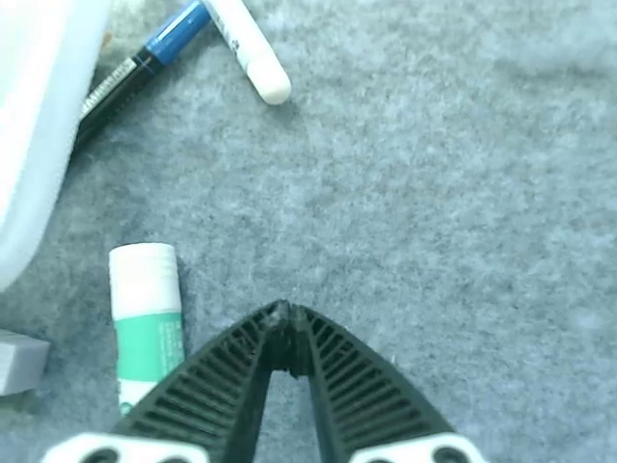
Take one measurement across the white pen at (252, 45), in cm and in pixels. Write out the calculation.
Actual size ≈ 1.1 cm
Edges: (236, 55), (265, 38)
Apparent size = √((265 - 236)² + (55 - 38)²) = 34 px
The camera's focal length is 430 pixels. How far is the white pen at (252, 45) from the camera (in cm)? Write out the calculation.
Depth = focal length · actual size / apparent size = 430 · 1.1 / 34 = 13.9 cm
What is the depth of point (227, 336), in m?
0.108
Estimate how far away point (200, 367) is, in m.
0.097
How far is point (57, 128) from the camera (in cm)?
12.3
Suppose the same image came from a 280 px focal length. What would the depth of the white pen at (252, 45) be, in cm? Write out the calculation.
Depth = focal length · actual size / apparent size = 280 · 1.1 / 34 = 9.1 cm
